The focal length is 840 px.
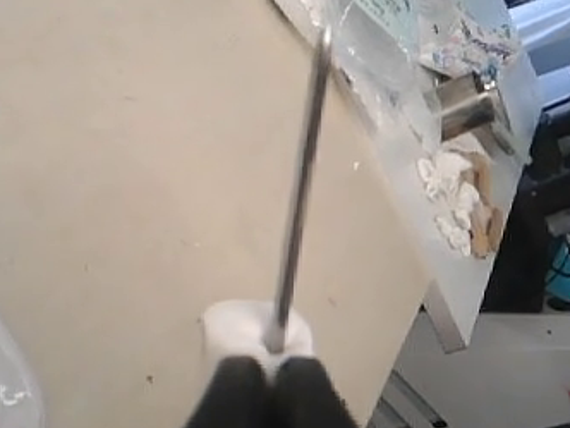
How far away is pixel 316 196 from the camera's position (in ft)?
2.312

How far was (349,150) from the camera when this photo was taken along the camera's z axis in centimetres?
81.2

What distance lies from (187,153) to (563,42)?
323.5cm

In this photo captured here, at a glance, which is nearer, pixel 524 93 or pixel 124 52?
pixel 124 52

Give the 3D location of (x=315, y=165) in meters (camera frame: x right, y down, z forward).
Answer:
(0.026, -0.042, 0.728)

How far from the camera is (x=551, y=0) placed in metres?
3.478

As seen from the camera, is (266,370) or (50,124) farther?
(50,124)

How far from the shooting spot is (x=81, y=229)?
1.417 feet

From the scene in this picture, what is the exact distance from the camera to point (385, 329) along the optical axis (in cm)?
72.9

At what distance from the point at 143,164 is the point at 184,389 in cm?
13.5

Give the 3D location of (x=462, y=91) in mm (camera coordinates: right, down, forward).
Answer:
(220, -151, 1047)

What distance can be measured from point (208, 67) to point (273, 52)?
131 millimetres

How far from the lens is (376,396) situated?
2.179ft

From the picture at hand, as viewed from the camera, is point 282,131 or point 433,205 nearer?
point 282,131

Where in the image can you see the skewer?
(304, 164)

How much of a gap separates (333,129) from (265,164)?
171 mm

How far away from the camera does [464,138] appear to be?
1.099m

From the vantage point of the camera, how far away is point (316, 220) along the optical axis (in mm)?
685
